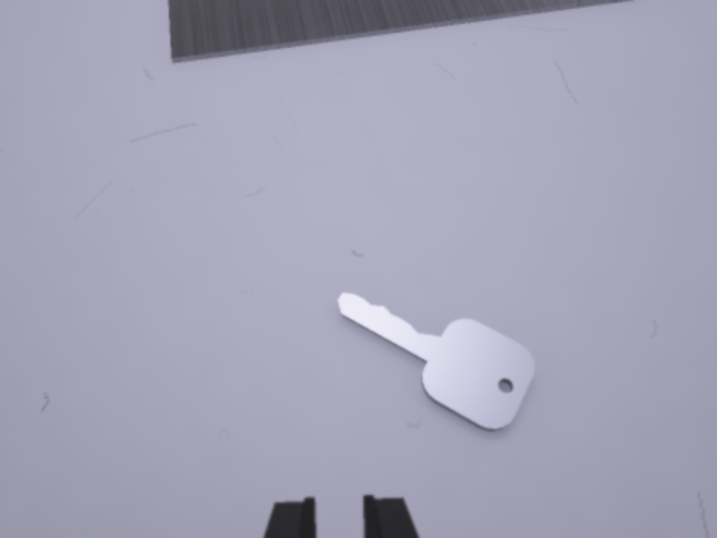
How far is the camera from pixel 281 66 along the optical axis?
206 millimetres

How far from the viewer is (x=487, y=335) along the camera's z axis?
153 millimetres

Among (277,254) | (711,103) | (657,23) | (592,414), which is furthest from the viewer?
(657,23)

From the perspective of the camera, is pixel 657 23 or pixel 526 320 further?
pixel 657 23

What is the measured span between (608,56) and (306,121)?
117 millimetres

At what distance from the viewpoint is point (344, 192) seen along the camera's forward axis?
17.9 centimetres

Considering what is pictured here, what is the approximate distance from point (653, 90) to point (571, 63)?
0.030 m

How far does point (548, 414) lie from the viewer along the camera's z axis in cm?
14.6

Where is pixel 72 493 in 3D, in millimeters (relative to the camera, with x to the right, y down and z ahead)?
(-71, 56, 134)

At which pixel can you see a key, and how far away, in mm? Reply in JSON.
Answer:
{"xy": [456, 363], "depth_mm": 149}

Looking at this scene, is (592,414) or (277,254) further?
(277,254)

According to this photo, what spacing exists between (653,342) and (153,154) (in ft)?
0.543

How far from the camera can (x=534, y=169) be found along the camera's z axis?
184 mm

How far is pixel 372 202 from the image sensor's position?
177 millimetres

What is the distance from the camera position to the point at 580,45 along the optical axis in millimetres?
213

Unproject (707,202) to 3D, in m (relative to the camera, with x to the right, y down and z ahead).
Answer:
(0.111, -0.021, 0.179)

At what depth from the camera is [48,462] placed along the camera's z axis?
13.8 cm

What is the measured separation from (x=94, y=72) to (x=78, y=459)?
14.1 centimetres
